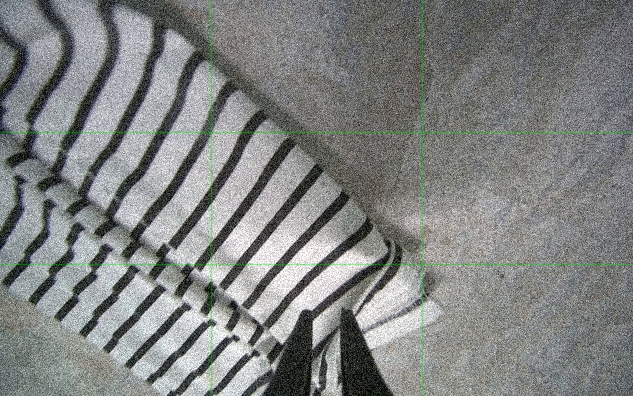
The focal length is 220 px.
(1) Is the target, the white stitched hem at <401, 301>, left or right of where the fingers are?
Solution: right
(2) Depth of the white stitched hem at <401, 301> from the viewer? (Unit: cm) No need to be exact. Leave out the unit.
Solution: 13
